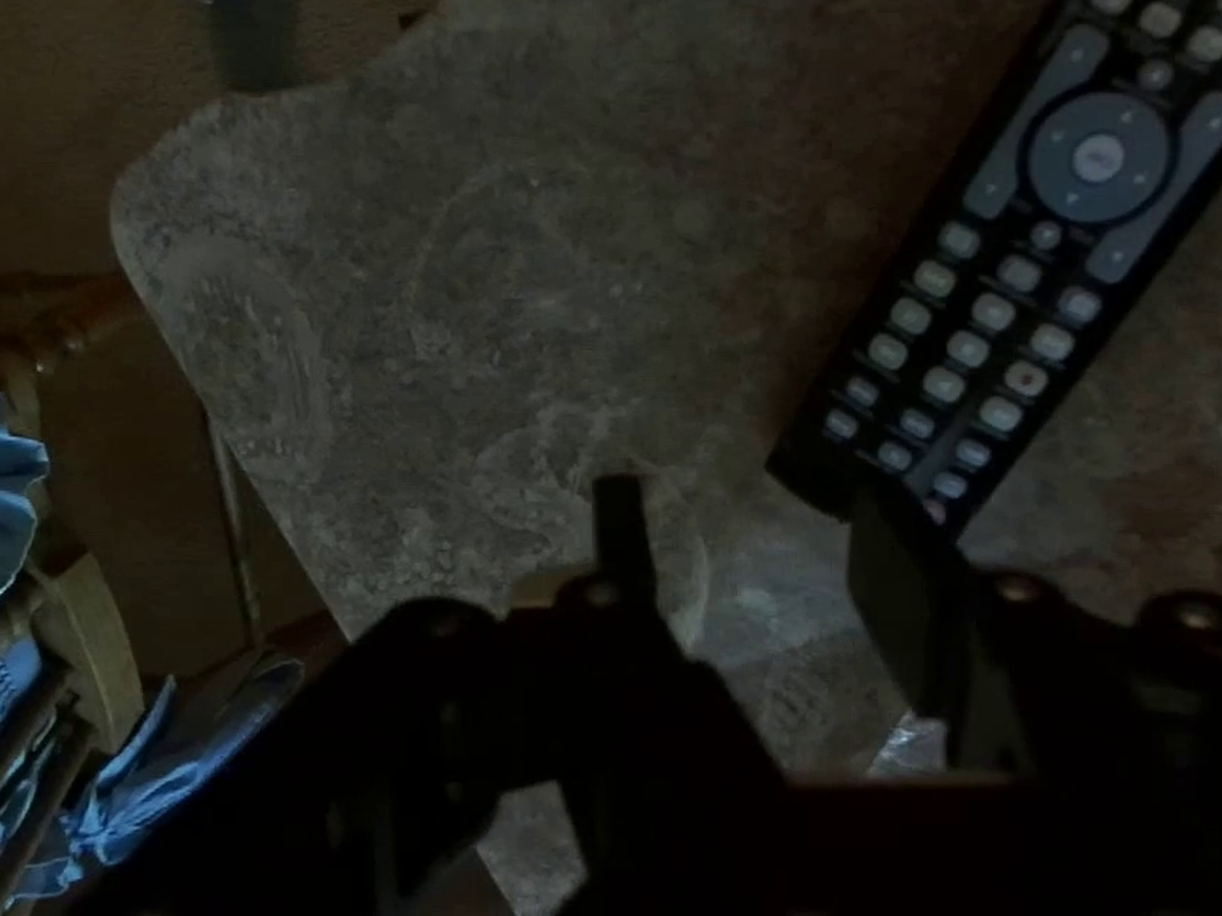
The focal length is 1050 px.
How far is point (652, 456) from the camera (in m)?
0.288
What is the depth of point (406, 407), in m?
0.303
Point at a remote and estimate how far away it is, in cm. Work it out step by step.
Position in the image: (1036, 260)
Opposite edges: (994, 97), (1184, 239)
Apparent size = sqrt((1184 - 994)**2 + (239 - 97)**2) = 237 px
True size ~ 4.7 cm
Distance from the camera = focal length * true size / apparent size = 1050 * 4.7 / 237 = 20.8 cm
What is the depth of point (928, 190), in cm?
24.5
